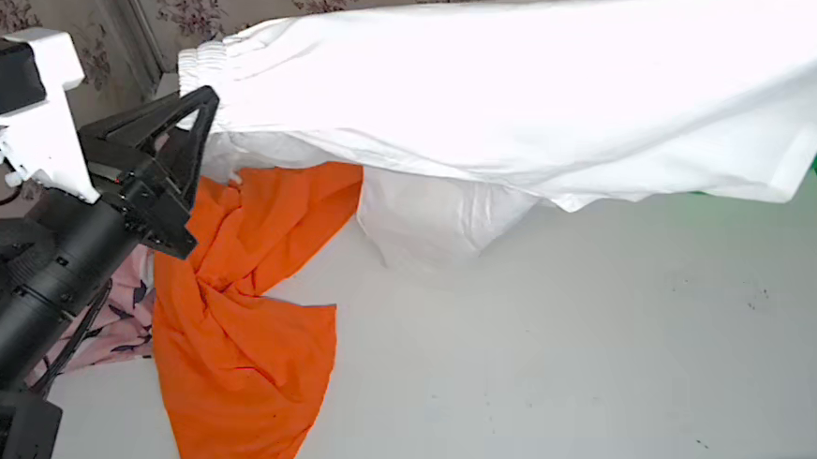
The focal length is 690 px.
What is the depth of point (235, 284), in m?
0.928
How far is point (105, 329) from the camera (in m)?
0.914
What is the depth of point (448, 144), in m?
0.579
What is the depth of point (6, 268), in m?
0.358
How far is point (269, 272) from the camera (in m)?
0.946
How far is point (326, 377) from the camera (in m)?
0.880
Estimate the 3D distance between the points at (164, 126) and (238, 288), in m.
0.576
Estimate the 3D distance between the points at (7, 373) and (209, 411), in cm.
54.8
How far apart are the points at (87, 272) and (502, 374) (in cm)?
64.4
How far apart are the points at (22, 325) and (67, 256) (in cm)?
3.9
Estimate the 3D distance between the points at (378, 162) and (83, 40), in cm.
71.3
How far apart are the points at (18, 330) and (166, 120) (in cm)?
13.5
